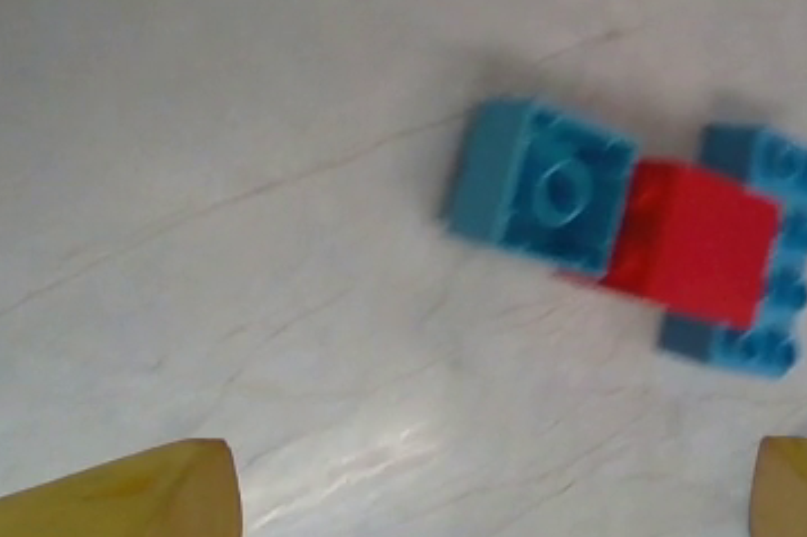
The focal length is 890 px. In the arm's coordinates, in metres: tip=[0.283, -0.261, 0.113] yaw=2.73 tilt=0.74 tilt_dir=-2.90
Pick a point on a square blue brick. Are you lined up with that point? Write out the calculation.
Square blue brick: pixel (540, 185)
Spot straight below the gripper: (204, 325)
Gap right in the picture ≈ 0.062 m
Gap up in the picture ≈ 0.025 m
Picture right, in the arm's axes = (cos(yaw), sin(yaw)) = (cos(2.73), sin(2.73)) = (-0.916, 0.400)
Picture up, in the arm's axes = (-sin(yaw), cos(yaw)) = (-0.400, -0.916)
Move = gap right × picture right + gap up × picture up = 0.062 × (-0.916, 0.400) + 0.025 × (-0.400, -0.916) = (-0.067, 0.002) m
New position = tip + move = (0.283, -0.261) + (-0.067, 0.002) = (0.216, -0.259) m
Distance to move = √((-0.067)² + 0.002²) = 0.067 m
Lined up (within 0.02 m)? 0.067 ≥ 0.02, so no
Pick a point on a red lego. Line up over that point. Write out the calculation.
Red lego: pixel (695, 234)
Spot straight below the gripper: (204, 325)
Gap right in the picture ≈ 0.099 m
Gap up in the picture ≈ 0.013 m
Picture right, in the arm's axes = (cos(yaw), sin(yaw)) = (cos(2.73), sin(2.73)) = (-0.916, 0.400)
Picture up, in the arm's axes = (-sin(yaw), cos(yaw)) = (-0.400, -0.916)
Move = gap right × picture right + gap up × picture up = 0.099 × (-0.916, 0.400) + 0.013 × (-0.400, -0.916) = (-0.096, 0.028) m
New position = tip + move = (0.283, -0.261) + (-0.096, 0.028) = (0.187, -0.233) m
Distance to move = √((-0.096)² + 0.028²) = 0.100 m
Lined up before the move (within 0.02 m)? 0.100 ≥ 0.02, so no
